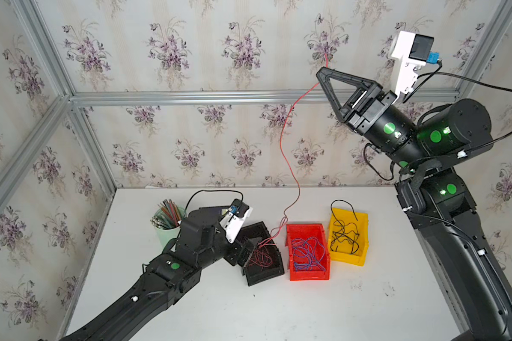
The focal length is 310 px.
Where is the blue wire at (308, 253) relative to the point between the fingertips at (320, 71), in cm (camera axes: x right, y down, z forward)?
8.5, 32.7, 55.2
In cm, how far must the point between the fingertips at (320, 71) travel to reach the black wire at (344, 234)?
70.8
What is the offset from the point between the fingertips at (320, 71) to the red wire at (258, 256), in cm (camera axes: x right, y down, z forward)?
-7.5, 33.8, 56.3
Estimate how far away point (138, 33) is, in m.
0.854
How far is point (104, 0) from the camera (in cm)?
79.1
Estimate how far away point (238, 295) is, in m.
0.946
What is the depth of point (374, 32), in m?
0.860
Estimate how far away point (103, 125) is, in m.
1.070
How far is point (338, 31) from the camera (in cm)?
85.9
